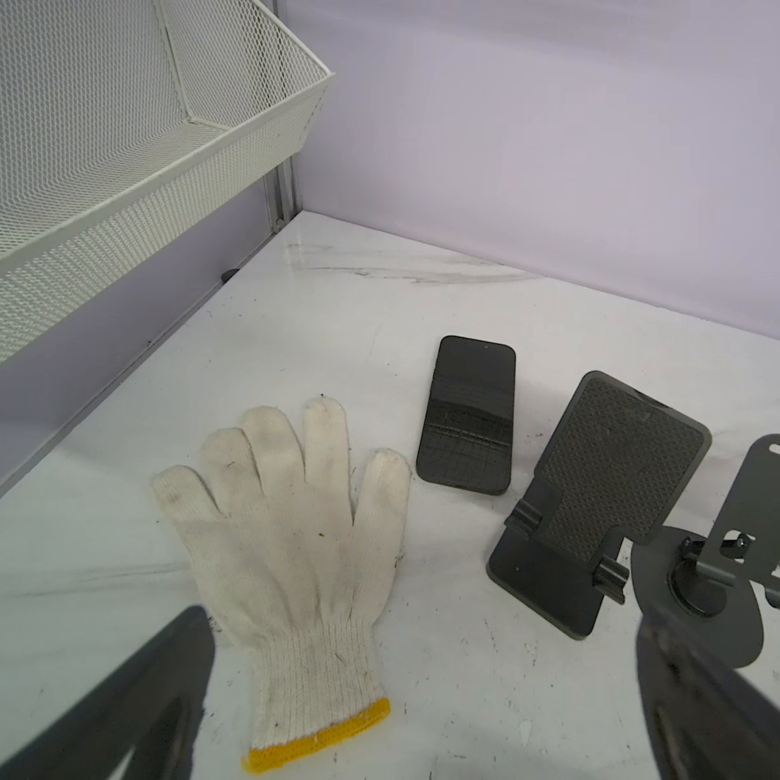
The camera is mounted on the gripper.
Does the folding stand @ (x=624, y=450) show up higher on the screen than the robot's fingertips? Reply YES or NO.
YES.
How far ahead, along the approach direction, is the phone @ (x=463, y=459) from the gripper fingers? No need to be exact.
21 centimetres.
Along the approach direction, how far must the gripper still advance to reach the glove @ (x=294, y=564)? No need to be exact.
13 centimetres.
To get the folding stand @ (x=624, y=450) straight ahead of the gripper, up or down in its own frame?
Down.
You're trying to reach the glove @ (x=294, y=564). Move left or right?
Left.
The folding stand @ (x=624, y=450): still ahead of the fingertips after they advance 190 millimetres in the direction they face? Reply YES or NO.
NO.
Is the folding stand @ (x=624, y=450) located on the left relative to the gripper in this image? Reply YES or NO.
NO.
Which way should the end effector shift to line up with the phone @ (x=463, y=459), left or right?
Right.
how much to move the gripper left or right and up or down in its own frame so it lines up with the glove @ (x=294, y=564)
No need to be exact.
Left: 8 centimetres, down: 12 centimetres.
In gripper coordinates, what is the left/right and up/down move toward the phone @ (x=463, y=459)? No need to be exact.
Right: 2 centimetres, down: 11 centimetres.
